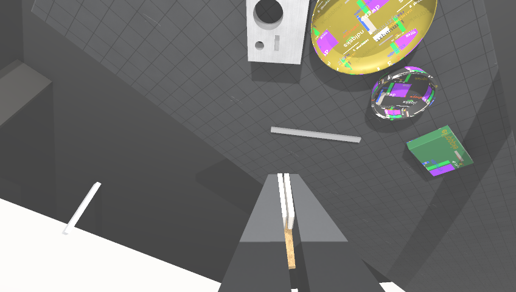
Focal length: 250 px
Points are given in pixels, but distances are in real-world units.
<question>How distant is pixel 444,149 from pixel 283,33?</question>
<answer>37.7 cm</answer>
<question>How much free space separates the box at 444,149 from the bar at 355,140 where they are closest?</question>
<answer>8.9 cm</answer>
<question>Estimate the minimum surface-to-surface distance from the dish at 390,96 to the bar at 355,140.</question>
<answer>7.4 cm</answer>
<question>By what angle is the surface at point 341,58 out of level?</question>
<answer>26 degrees</answer>
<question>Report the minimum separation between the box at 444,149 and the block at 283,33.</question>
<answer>28.2 cm</answer>
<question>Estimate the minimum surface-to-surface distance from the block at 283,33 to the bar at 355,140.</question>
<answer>15.2 cm</answer>
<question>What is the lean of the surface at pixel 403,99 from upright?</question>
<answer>90 degrees</answer>
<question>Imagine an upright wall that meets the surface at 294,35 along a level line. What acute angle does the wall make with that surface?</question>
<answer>90 degrees</answer>
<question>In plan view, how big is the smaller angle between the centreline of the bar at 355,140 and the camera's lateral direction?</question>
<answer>3 degrees</answer>
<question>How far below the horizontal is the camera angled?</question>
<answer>42 degrees</answer>
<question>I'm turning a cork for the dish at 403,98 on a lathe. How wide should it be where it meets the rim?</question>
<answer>8.6 cm</answer>
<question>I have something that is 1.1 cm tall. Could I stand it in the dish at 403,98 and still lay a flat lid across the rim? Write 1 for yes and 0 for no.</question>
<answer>1</answer>
